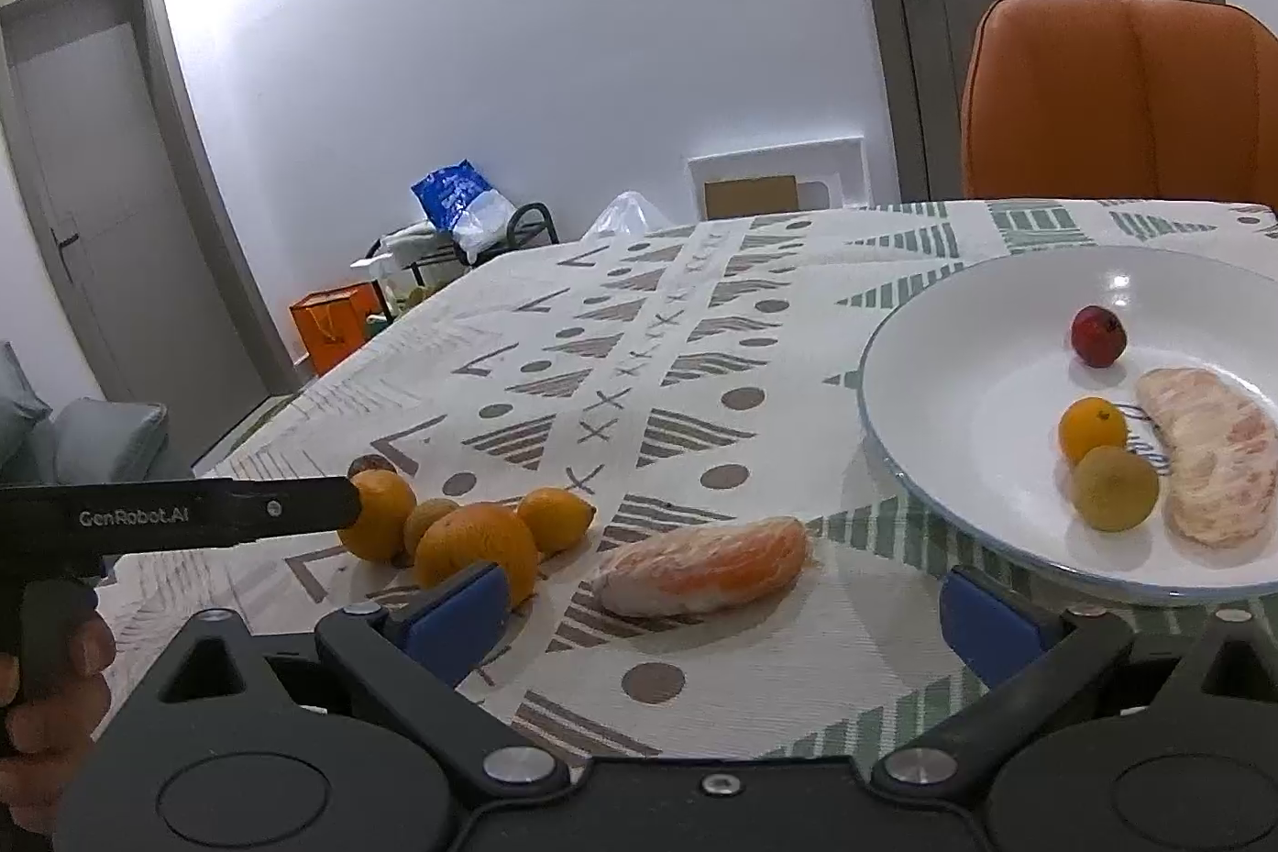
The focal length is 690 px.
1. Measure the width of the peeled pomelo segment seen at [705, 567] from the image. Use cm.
Roughly 2.7 centimeters.
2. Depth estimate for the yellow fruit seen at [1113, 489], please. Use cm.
Roughly 17.5 centimeters.
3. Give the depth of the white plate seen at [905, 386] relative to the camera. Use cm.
Roughly 23.6 centimeters.
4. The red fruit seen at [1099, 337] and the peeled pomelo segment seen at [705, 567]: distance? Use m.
Roughly 0.182 meters.
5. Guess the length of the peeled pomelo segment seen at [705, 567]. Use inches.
Roughly 2.7 inches.
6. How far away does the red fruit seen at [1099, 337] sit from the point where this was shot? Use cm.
Roughly 24.7 centimeters.
